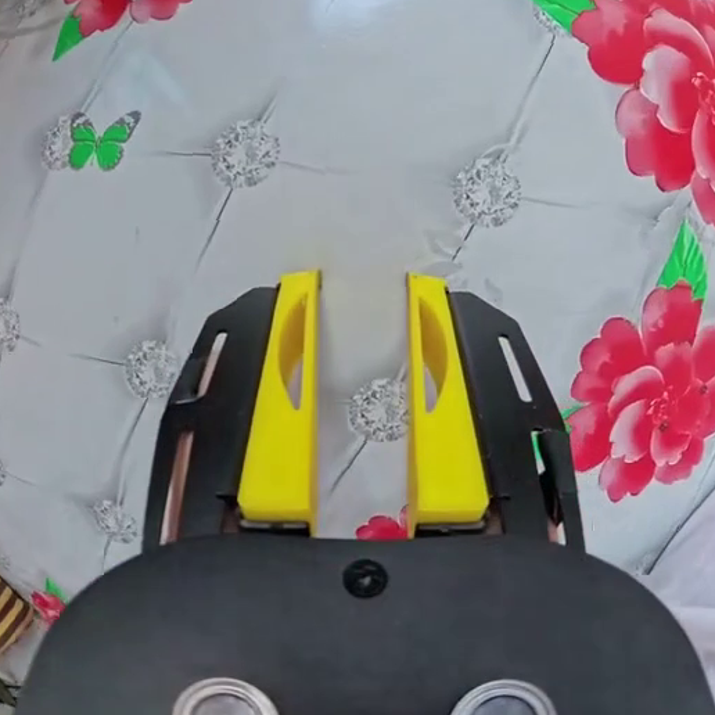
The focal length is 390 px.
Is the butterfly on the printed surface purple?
No, it's green and black.
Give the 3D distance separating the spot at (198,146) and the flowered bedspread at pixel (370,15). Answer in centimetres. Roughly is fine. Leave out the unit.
10
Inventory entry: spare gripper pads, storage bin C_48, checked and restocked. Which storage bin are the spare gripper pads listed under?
C_48
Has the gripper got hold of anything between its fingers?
Nothing, the fingers are empty.
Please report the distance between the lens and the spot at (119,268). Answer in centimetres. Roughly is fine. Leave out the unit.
16
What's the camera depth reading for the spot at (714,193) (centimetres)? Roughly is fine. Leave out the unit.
14
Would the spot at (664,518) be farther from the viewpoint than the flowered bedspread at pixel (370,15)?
Yes.
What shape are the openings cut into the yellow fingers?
They are curved, roughly like half-moons.
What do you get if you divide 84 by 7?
12
